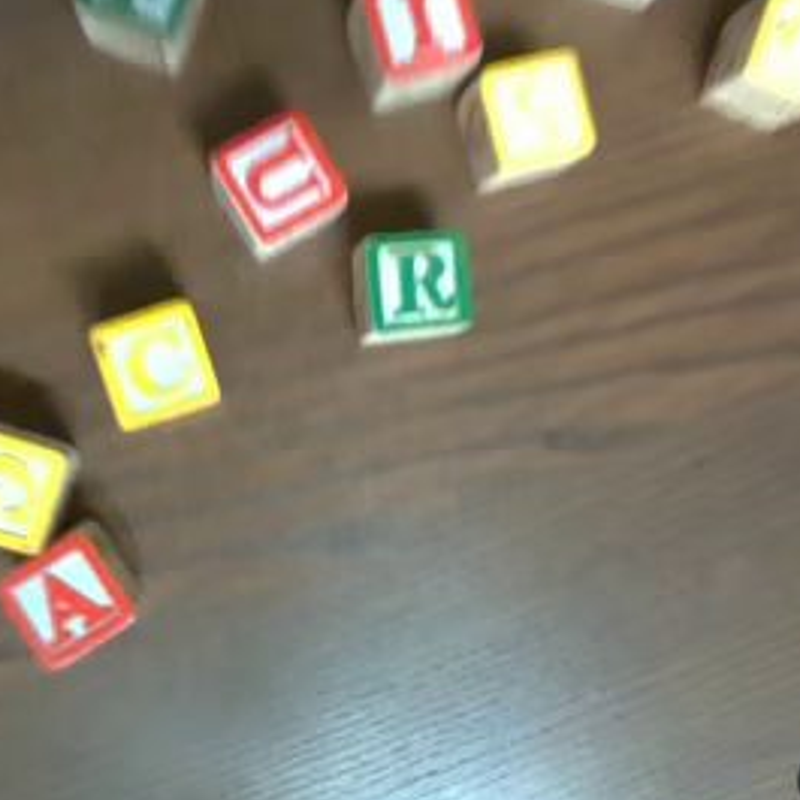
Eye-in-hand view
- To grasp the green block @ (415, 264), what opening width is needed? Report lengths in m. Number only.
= 0.033
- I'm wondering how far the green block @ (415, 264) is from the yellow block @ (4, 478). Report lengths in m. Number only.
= 0.132
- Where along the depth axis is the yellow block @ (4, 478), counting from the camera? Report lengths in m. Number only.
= 0.274
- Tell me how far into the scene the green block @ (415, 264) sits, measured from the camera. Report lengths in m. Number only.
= 0.286
